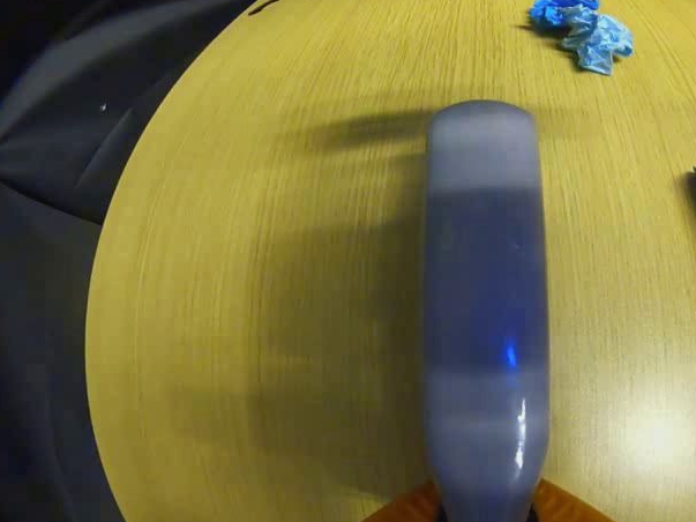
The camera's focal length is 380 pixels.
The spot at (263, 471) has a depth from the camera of 15.6 cm.
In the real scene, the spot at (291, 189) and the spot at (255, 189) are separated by 2.4 cm, point to point.
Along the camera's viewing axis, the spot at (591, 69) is 14.3 cm out.
